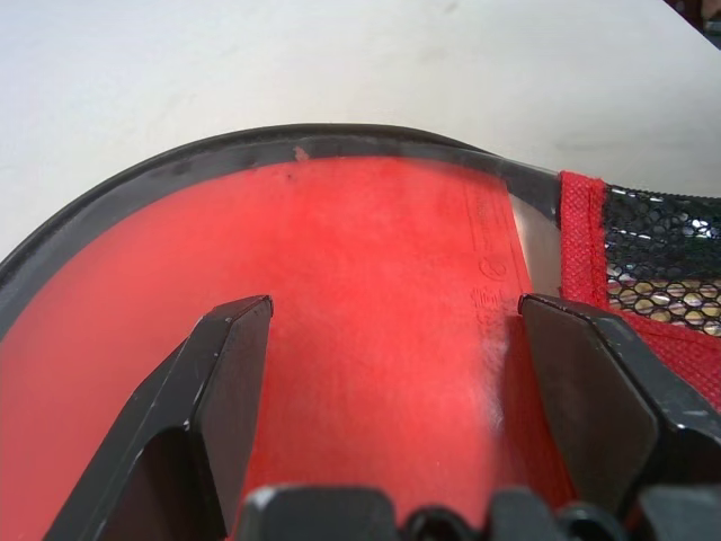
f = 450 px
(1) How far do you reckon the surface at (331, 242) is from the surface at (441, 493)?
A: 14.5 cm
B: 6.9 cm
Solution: B
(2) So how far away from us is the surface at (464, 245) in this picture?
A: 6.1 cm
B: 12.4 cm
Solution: B
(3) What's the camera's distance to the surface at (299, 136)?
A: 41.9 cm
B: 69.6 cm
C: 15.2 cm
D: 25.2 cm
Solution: C
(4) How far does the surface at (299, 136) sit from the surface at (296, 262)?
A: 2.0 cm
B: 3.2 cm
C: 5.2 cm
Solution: C
